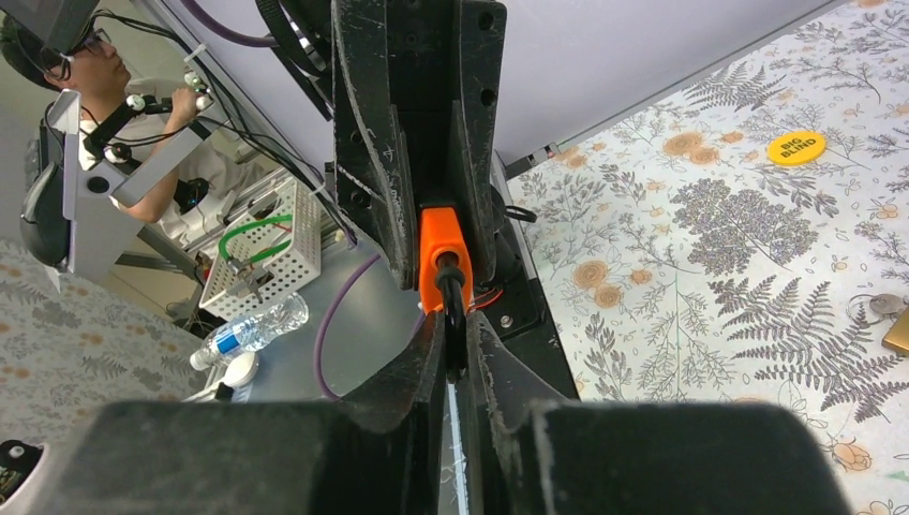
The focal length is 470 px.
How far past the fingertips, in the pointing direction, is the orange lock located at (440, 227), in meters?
Close to 0.040 meters.
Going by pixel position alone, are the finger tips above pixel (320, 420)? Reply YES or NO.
YES.
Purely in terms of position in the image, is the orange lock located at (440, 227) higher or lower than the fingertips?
The orange lock located at (440, 227) is higher in the image.
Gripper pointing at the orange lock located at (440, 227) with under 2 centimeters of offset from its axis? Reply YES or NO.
YES
